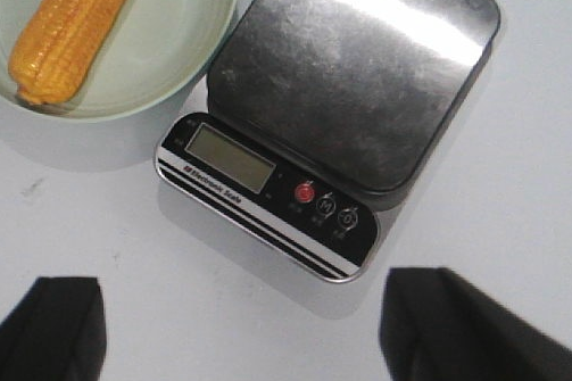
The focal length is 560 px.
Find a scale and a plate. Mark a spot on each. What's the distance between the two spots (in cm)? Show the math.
Scale: at (307, 131), depth ≈ 32.9 cm
Plate: at (173, 21), depth ≈ 39.1 cm
Gap in the image plane ≈ 11.7 cm
Depth gap = 39.1 - 32.9 = 6.2 cm
Straight-line distance = √(gap in the image plane² + depth gap²) = √(11.7² + 6.2²) = 13.2 cm
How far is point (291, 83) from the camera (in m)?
0.337
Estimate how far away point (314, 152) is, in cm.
32.6
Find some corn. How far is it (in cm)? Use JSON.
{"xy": [57, 46], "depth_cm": 35.1}
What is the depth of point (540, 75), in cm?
36.4
